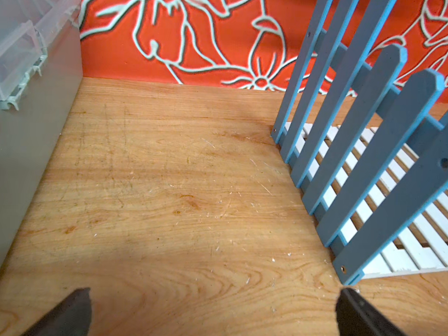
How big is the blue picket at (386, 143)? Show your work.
Actual span ≈ 15.9 cm
Opposite edges: (322, 240), (435, 71)
Span in pixels = √((435 − 322)² + (240 − 71)²) = 203 px
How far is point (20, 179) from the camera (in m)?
0.200
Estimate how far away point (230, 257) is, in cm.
22.4
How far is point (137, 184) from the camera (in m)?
0.266
